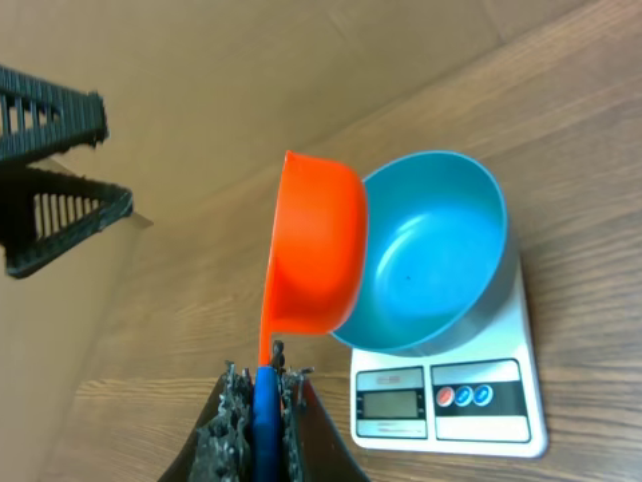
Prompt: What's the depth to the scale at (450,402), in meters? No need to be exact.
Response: Its depth is about 0.33 m.

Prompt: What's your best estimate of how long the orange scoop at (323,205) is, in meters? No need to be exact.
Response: I'd put the orange scoop at (323,205) at 0.05 m.

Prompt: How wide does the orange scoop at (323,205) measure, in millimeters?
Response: Around 27 mm across.

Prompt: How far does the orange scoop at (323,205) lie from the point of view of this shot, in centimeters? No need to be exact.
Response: Maybe 12 cm.

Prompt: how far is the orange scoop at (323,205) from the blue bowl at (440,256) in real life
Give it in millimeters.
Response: About 278 mm apart.

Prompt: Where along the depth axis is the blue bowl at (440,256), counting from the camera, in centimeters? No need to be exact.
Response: Depth: 37 cm.

